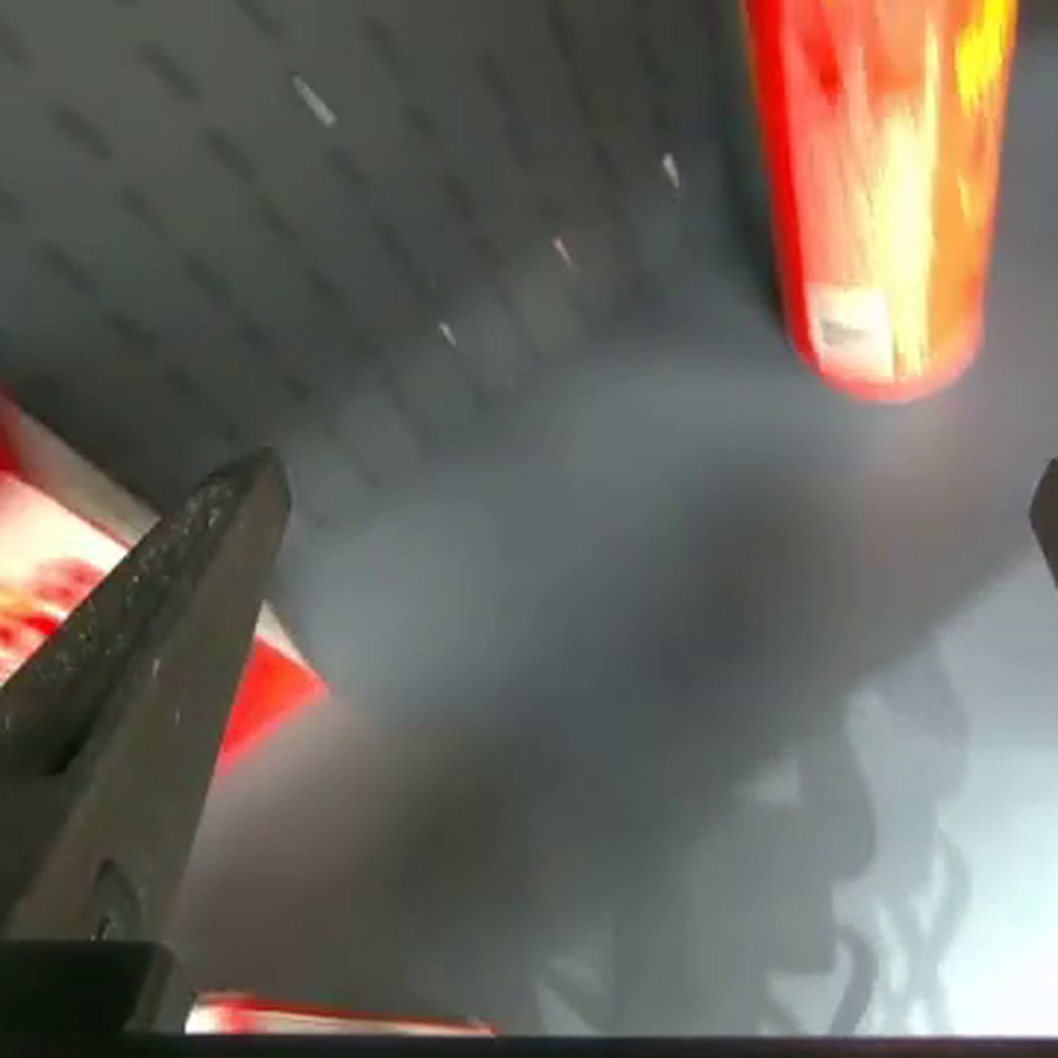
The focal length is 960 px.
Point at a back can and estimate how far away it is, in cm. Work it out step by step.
Location: (880, 177)
Edge pixels: (774, 199), (997, 199)
Apparent size = 997 - 774 = 223 px
Real size ~ 6.4 cm
Depth = focal length * real size / apparent size = 960 * 6.4 / 223 = 27.6 cm
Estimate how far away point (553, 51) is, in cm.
27.5
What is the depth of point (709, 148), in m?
0.335
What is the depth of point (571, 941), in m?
0.268
